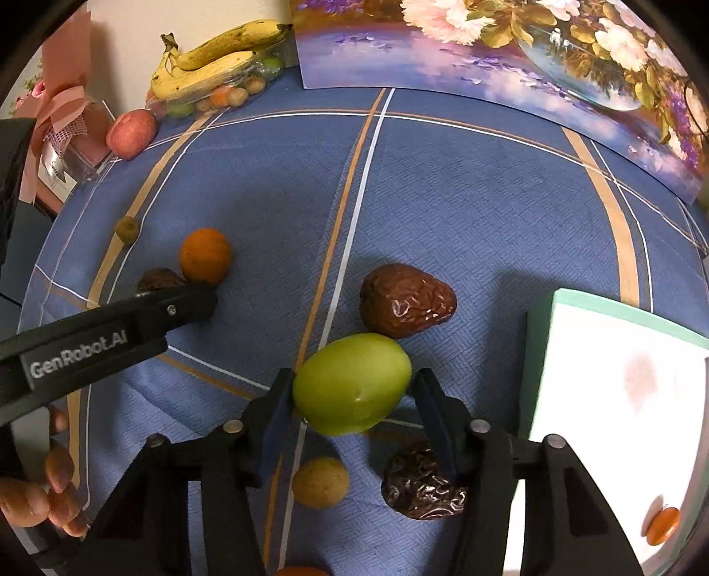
Range to the spot at (177,104)? Round it.
Answer: The depth of the spot at (177,104) is 0.22 m.
Range to the spot at (516,218)? Round it.
Answer: The depth of the spot at (516,218) is 0.14 m.
Range to the spot at (153,153)? Round it.
Answer: The depth of the spot at (153,153) is 0.24 m.
Range to the spot at (359,533)? Round it.
Answer: The depth of the spot at (359,533) is 0.10 m.
Range to the spot at (464,222)? Round it.
Answer: The depth of the spot at (464,222) is 0.15 m.
Range to the spot at (137,369)? Round it.
Answer: The depth of the spot at (137,369) is 0.14 m.
Please report the distance between the lens and the spot at (460,161). Round it.
Answer: Measured from the camera, the spot at (460,161) is 0.16 m away.
